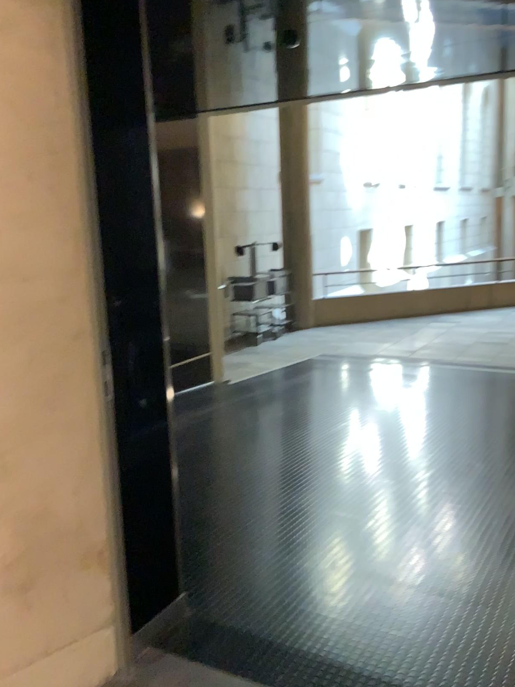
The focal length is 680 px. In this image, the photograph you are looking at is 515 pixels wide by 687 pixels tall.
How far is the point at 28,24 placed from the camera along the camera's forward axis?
186cm

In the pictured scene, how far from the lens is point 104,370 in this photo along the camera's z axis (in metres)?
2.15

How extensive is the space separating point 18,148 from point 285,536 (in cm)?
216

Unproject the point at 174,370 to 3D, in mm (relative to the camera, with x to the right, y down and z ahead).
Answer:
(-302, 99, 2480)

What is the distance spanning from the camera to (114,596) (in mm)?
2296

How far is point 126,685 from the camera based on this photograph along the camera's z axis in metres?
2.24

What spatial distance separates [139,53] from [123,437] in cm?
124

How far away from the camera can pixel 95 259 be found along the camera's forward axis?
210 cm

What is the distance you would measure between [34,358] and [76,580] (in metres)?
0.74

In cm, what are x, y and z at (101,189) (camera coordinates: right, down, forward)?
(-49, -48, 212)

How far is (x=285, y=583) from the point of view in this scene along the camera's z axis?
2.84 meters

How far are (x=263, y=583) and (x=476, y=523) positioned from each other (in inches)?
46.6

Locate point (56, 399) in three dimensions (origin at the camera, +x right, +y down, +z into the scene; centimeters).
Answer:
(-60, 17, 205)

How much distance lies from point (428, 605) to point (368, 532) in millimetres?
680

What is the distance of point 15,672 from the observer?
207 centimetres

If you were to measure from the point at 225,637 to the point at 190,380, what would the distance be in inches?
36.9

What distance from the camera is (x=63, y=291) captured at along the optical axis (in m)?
2.03

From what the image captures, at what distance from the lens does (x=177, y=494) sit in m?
2.62
